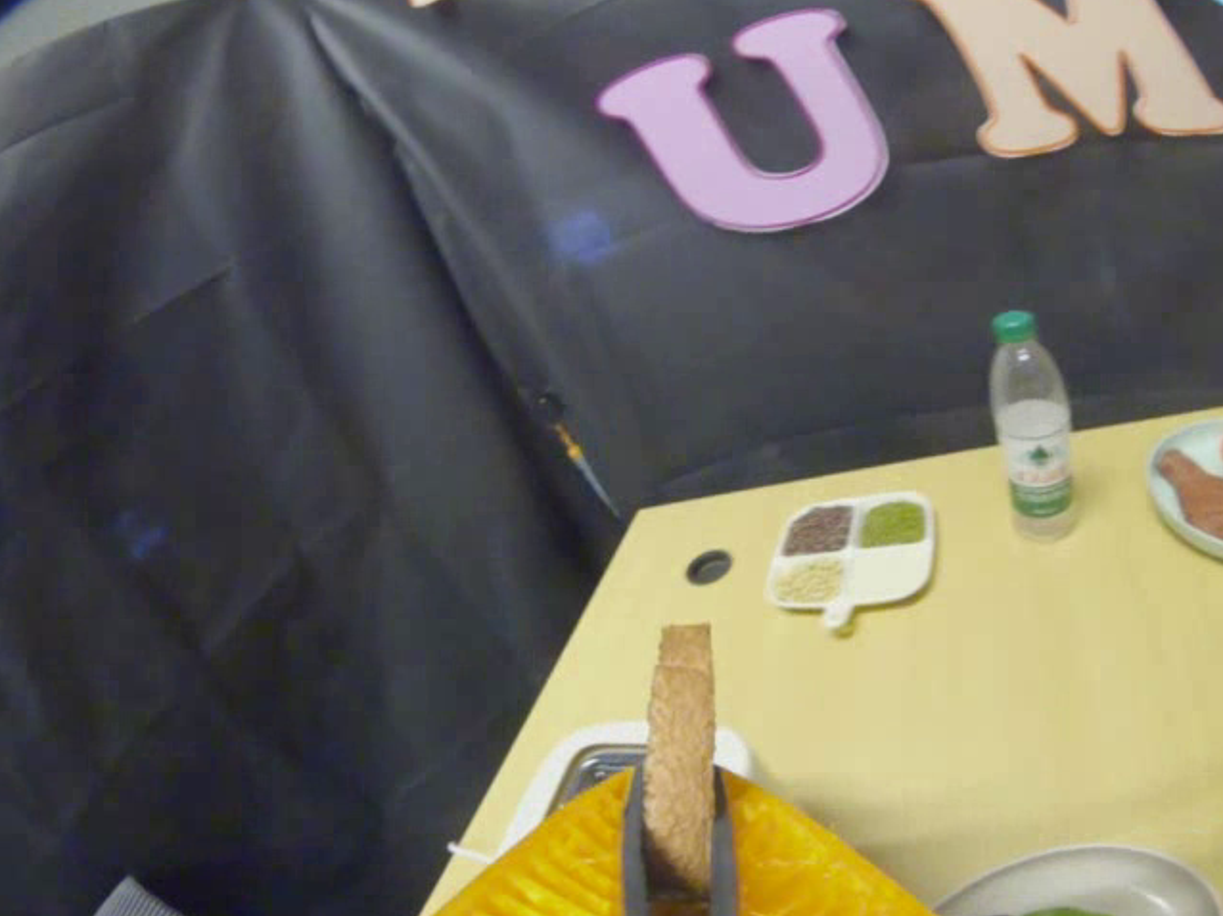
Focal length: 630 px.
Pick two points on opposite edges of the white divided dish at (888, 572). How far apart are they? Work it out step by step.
True size ≈ 16.8 cm
Opposite edges: (767, 573), (934, 554)
Size in pixels = √((934 - 767)² + (573 - 554)²) = 168 px
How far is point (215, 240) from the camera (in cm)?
49.4
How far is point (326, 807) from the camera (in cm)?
63.4
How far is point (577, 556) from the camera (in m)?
0.920
